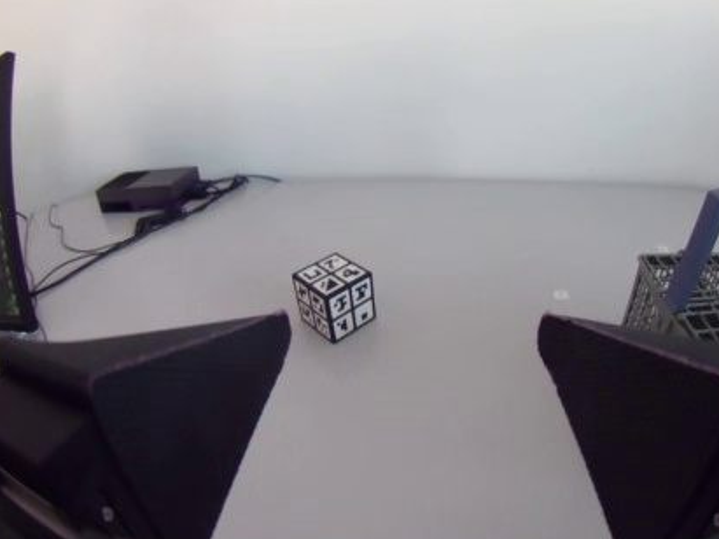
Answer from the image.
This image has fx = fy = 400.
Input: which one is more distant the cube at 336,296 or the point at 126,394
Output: cube at 336,296
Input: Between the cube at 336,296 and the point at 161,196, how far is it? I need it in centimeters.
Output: 54.8
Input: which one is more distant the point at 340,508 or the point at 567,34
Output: point at 567,34
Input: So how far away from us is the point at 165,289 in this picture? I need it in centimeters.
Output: 51.5
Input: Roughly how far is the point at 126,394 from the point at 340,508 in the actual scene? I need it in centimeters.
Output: 25.7
